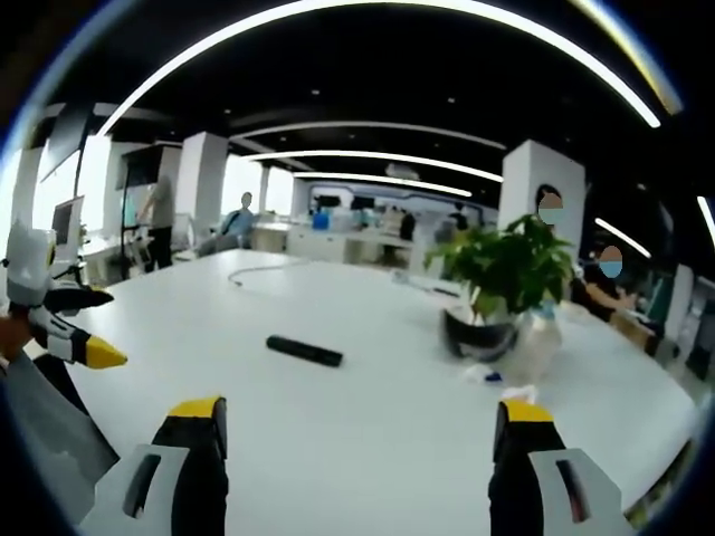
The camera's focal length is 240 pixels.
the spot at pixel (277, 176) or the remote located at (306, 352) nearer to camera remote located at (306, 352)
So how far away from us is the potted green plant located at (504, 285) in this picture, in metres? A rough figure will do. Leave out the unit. 0.4
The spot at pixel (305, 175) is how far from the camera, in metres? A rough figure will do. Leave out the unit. 4.7
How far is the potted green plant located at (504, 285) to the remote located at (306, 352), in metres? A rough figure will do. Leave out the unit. 0.4
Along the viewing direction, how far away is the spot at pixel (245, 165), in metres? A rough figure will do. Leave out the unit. 4.2
